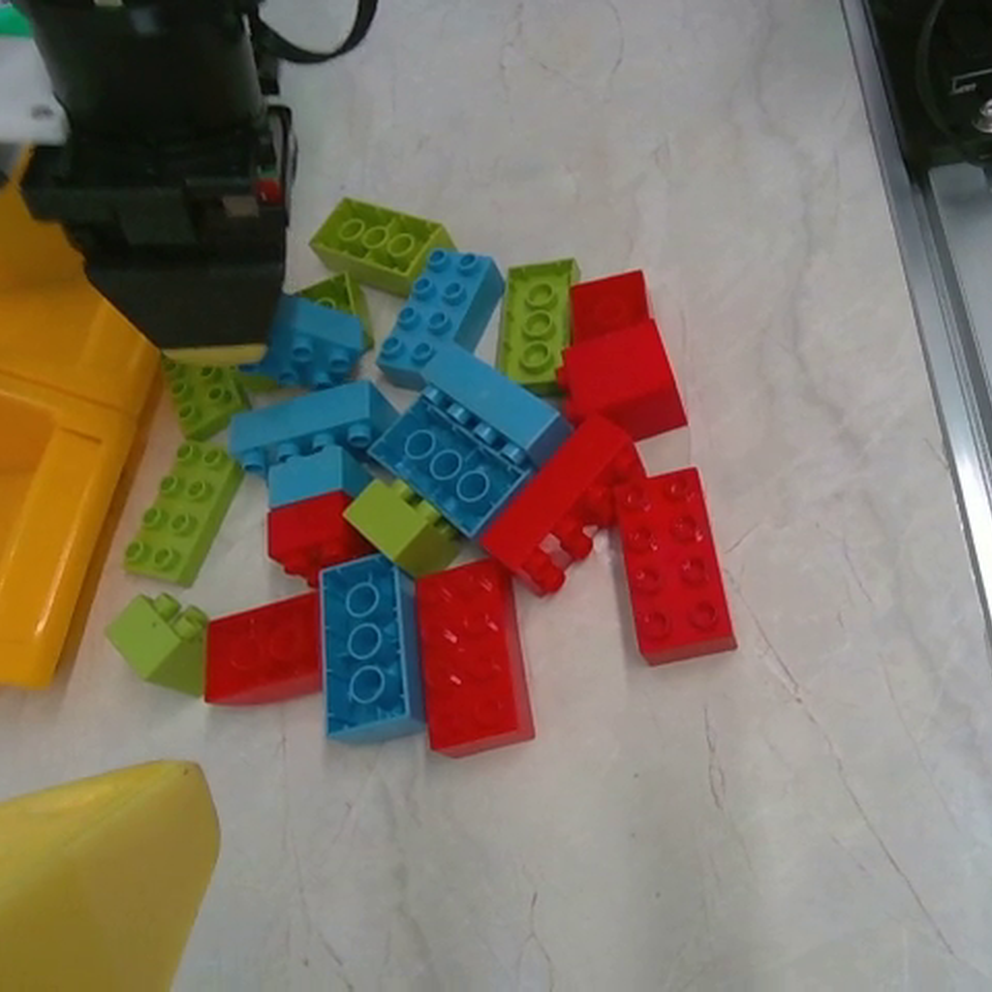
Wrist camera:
Looking from the camera, where would a wedge on the eight-stud lime brick @ 195,497 stop it from drifting sideways into the blue brick @ 368,610, left or right?
Answer: Right
Suppose a robot must pull the eight-stud lime brick @ 195,497, not push it, so it lines up with the image centre. Which side of the eight-stud lime brick @ 195,497 should the gripper hold, right or left?
Answer: Right
In a top-to-bottom list of what's in the photo, would the outer lime brick @ 383,246 be placed ahead of the eight-stud lime brick @ 195,497?
Answer: Yes
